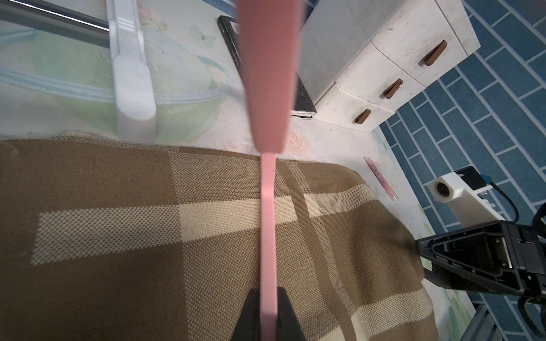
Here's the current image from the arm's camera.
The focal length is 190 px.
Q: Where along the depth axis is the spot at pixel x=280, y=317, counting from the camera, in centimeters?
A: In this image, the depth of the spot at pixel x=280, y=317 is roughly 7.2 cm.
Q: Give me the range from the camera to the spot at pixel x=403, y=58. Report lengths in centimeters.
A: The range from the camera to the spot at pixel x=403, y=58 is 35.4 cm.
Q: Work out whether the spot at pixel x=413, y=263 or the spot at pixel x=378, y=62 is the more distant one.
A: Out of the spot at pixel x=413, y=263 and the spot at pixel x=378, y=62, the one further from the camera is the spot at pixel x=378, y=62.
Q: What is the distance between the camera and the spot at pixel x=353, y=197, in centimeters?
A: The estimated depth of the spot at pixel x=353, y=197 from the camera is 25.3 cm.
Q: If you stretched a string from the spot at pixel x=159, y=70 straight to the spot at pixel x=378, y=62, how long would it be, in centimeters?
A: The distance separating the spot at pixel x=159, y=70 and the spot at pixel x=378, y=62 is roughly 36.4 cm.
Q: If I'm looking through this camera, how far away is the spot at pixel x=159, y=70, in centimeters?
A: The spot at pixel x=159, y=70 appears at a camera distance of 25.6 cm.
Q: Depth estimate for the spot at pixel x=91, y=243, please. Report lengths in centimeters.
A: The z-distance from the camera to the spot at pixel x=91, y=243 is 10.8 cm.
